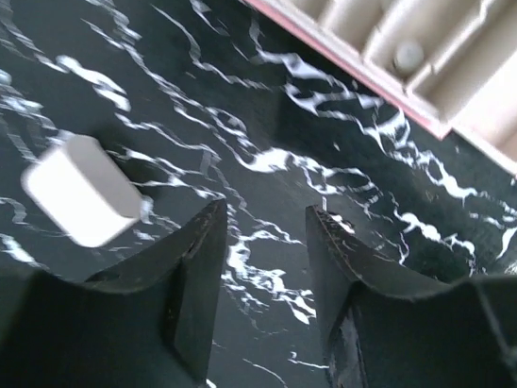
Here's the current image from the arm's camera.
Depth-wise, along the approach, the white block lies in front of the fingers by 2.3 inches.
Measured against the claw, the white block lies left.
